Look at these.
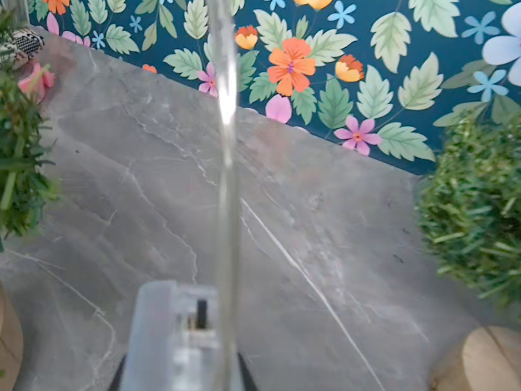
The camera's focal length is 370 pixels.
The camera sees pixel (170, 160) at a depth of 47.4 cm.
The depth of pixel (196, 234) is 39.8 cm.
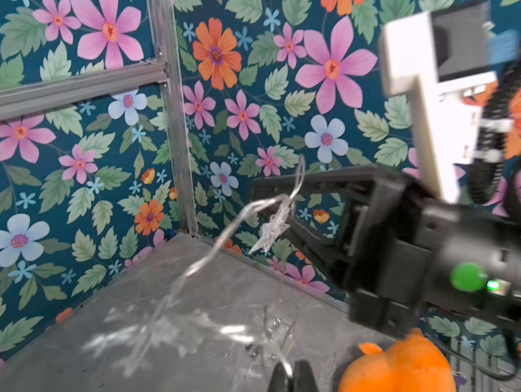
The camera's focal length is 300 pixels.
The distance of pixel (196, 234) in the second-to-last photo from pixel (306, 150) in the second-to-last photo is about 23.3 cm.
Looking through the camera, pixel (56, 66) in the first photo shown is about 57.5 cm away.
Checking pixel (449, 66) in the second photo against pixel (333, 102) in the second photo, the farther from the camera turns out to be pixel (333, 102) in the second photo.
